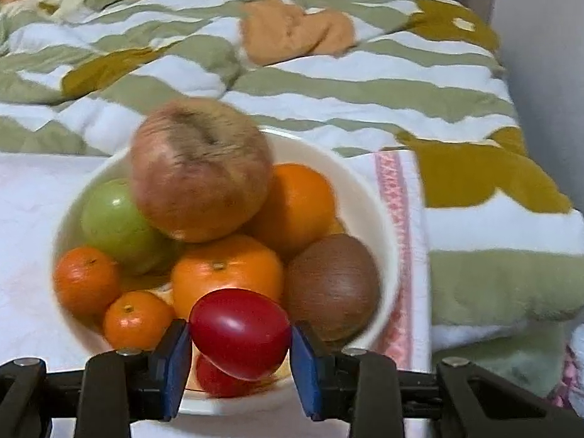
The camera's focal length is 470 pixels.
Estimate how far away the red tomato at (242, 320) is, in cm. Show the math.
Real span ≈ 2.6 cm
Opposite edges: (223, 372), (254, 292)
Apparent span = √((254 - 223)² + (372 - 292)²) = 86 px
Distance = focal length × real span / apparent span = 470 × 2.6 / 86 = 14.2 cm
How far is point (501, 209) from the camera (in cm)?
41.7
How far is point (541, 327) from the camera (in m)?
0.41
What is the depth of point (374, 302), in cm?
21.3
